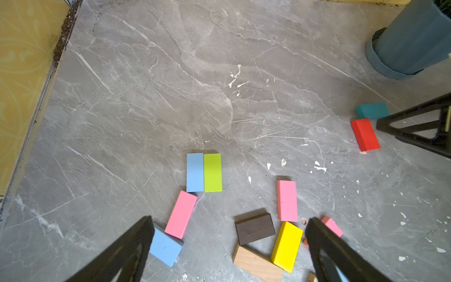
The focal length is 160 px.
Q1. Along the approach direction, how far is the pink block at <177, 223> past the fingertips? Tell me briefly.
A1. The pink block at <177, 223>: 9.8 cm.

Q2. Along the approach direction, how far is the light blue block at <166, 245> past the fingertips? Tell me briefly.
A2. The light blue block at <166, 245>: 7.9 cm.

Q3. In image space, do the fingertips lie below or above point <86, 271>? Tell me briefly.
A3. In the picture, the fingertips are above point <86, 271>.

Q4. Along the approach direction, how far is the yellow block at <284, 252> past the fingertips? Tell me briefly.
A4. The yellow block at <284, 252>: 8.0 cm.

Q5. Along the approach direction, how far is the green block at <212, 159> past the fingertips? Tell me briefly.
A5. The green block at <212, 159>: 16.7 cm.

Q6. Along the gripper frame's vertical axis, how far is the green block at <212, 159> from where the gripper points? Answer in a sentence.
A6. For the arm to point straight at the green block at <212, 159>, its up/down shift in the gripper's own frame is 7.0 cm down.

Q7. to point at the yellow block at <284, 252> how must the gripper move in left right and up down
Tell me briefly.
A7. About 8.9 cm right and 17.1 cm down.

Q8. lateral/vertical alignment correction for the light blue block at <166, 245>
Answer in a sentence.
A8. Shift 8.9 cm left and 15.3 cm down.

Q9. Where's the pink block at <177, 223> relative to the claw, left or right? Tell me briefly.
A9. My answer: left.

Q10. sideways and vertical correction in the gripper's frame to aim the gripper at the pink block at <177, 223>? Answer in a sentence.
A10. The in-plane displacement from the gripper axis to the pink block at <177, 223> amounts to 7.6 cm left and 13.4 cm down.

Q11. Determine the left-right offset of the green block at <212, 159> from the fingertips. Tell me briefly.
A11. Roughly 2.5 cm left for the green block at <212, 159>.

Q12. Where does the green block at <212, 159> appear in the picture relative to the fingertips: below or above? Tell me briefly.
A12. The green block at <212, 159> appears above the fingertips in the picture.

